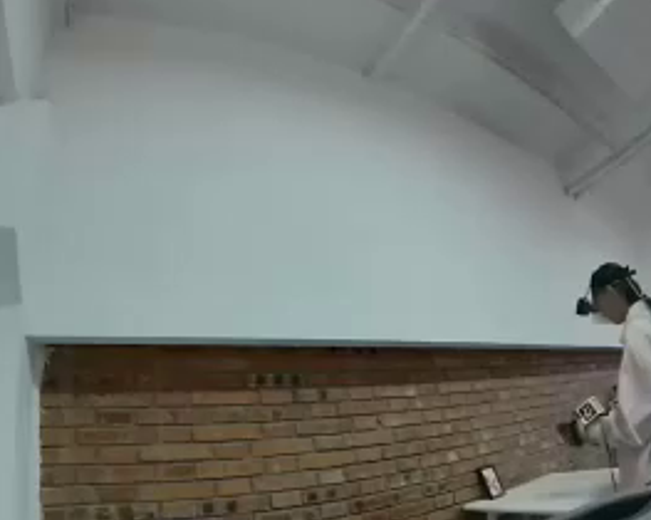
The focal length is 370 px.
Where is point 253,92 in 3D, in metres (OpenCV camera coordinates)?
(-0.304, -0.808, 1.777)

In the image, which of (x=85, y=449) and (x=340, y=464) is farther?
(x=340, y=464)

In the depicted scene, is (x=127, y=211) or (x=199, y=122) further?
(x=199, y=122)

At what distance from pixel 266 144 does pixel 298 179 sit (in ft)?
0.682

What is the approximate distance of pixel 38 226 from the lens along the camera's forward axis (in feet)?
3.023

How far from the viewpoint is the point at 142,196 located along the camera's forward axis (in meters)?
1.162

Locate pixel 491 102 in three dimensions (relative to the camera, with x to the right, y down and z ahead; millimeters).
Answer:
(1279, -1189, 2928)

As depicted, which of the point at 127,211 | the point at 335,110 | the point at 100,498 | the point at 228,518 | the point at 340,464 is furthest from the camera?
the point at 335,110

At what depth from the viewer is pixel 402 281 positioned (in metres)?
1.589

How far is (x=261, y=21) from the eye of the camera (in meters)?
2.050

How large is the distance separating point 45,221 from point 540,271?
8.379ft

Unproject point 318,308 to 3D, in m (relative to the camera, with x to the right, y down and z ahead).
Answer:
(-0.022, 0.162, 1.300)

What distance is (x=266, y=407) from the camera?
118.1 cm

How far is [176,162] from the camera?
1313 millimetres

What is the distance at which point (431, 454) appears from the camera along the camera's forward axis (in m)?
1.449

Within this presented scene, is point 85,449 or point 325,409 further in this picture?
point 325,409

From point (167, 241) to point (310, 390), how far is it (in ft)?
2.361

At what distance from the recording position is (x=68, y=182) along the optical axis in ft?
3.443

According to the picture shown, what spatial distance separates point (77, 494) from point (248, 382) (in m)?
0.653

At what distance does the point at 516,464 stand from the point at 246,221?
1.691 meters

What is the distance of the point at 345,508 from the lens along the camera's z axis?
114.3 centimetres

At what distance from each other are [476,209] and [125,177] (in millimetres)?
1838

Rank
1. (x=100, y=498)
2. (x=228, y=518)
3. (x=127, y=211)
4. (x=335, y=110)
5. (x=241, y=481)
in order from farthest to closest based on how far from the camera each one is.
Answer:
(x=335, y=110), (x=127, y=211), (x=241, y=481), (x=228, y=518), (x=100, y=498)
